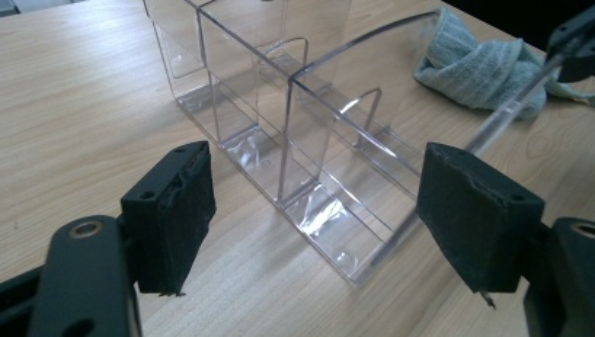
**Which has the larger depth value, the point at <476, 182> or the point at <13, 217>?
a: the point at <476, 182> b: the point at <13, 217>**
b

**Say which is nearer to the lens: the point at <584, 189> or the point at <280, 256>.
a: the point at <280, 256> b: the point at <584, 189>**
a

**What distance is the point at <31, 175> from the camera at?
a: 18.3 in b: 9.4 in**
b

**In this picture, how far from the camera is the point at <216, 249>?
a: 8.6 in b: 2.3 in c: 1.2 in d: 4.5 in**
a

